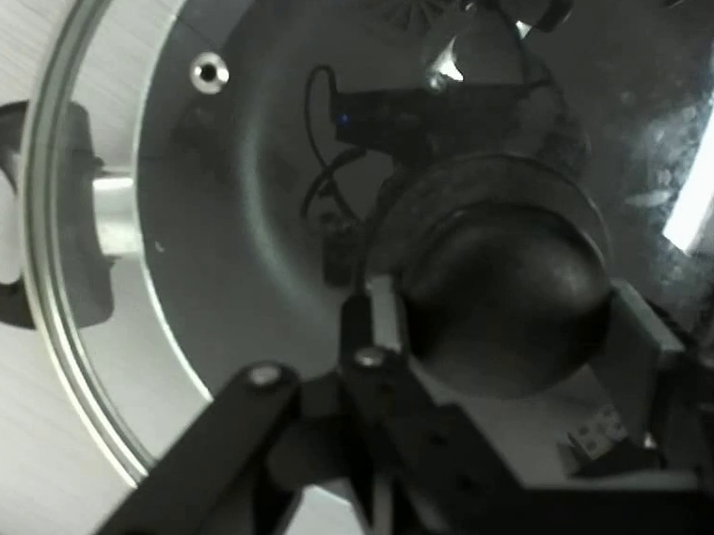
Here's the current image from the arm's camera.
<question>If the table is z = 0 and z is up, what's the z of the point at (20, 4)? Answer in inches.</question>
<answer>0 inches</answer>
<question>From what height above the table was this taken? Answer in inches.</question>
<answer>13 inches</answer>
